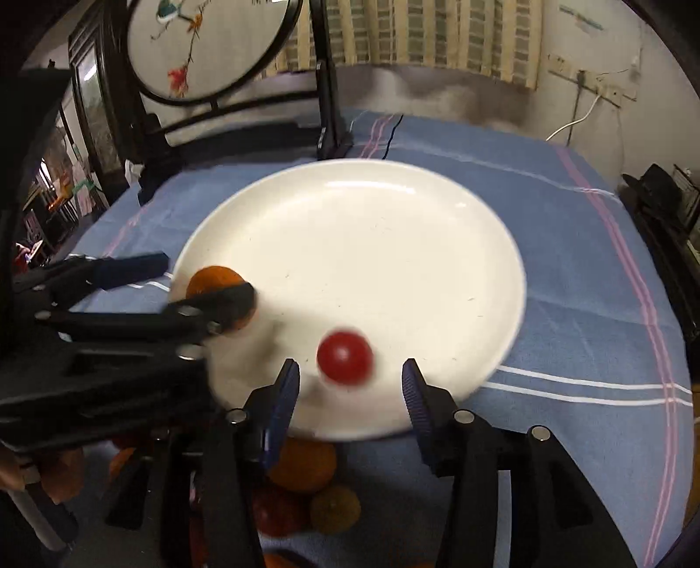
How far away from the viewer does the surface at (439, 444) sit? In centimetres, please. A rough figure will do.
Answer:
7 centimetres
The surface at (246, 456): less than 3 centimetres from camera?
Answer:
no
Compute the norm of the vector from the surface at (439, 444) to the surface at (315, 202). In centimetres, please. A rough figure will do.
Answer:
24 centimetres
